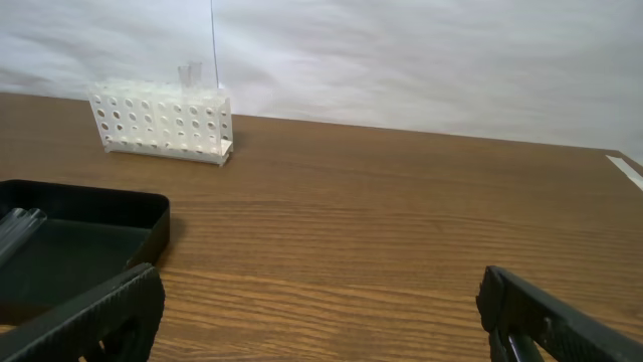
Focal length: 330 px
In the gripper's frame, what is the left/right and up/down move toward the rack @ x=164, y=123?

left 21.6 centimeters, down 6.3 centimeters

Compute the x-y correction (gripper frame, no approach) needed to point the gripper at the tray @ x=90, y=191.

left 23.5 centimeters, down 8.9 centimeters

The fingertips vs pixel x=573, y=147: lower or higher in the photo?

lower

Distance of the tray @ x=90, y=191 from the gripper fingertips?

32.6 centimeters

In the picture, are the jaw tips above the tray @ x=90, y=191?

no

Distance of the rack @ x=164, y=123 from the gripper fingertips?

41.6 centimeters

